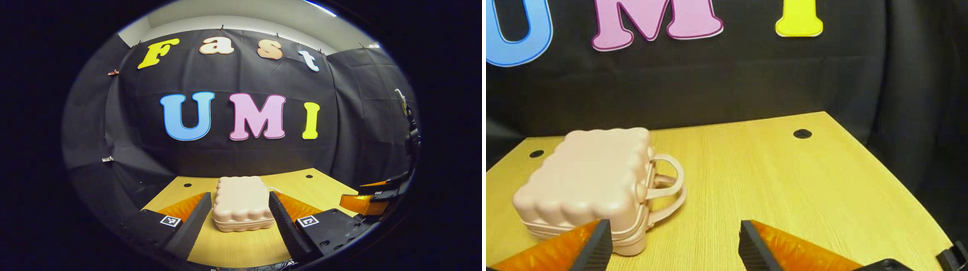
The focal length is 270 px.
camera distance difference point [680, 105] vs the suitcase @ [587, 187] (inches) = 16.7
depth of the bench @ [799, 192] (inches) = 22.0
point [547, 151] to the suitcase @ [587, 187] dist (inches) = 20.5
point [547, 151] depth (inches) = 29.4
